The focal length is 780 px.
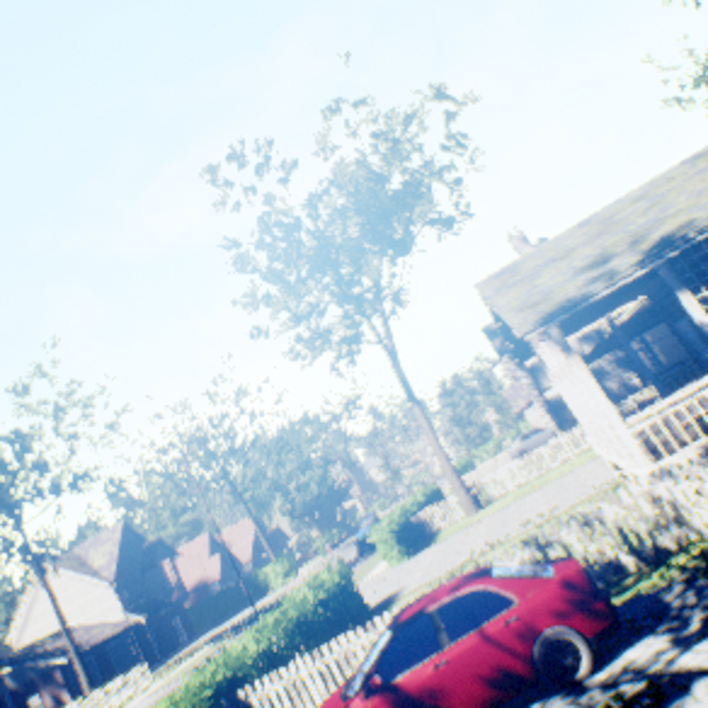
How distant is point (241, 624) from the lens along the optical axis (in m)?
53.0

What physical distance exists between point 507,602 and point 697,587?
2.93m

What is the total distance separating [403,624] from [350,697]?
3.86 ft

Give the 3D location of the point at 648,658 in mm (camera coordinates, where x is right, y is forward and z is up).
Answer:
(3489, 10703, -3589)

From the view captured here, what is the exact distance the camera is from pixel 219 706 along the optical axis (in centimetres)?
1562

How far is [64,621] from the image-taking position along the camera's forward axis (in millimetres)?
47156

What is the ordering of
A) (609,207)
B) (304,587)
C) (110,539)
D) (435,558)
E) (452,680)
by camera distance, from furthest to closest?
1. (110,539)
2. (435,558)
3. (304,587)
4. (609,207)
5. (452,680)

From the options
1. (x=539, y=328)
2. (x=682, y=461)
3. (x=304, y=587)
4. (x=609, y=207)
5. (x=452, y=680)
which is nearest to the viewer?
(x=452, y=680)

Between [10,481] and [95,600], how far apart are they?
22.0 m

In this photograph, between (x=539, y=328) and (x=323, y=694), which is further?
(x=539, y=328)

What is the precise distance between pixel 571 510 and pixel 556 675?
15.1 meters

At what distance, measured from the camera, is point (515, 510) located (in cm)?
3351

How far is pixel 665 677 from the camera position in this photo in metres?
9.87

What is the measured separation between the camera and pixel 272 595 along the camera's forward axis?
223 ft

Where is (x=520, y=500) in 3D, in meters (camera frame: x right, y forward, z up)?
(6.86, 36.03, -5.97)

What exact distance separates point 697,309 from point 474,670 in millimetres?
9173

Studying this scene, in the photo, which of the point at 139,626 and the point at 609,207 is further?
the point at 139,626

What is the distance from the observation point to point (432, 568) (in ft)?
97.6

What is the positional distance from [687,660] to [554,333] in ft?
26.7

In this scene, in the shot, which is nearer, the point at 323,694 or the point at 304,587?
the point at 323,694

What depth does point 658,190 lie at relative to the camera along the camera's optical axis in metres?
20.4

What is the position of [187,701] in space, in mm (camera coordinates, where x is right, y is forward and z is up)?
(-3074, 14588, -6054)

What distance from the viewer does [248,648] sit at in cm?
1813
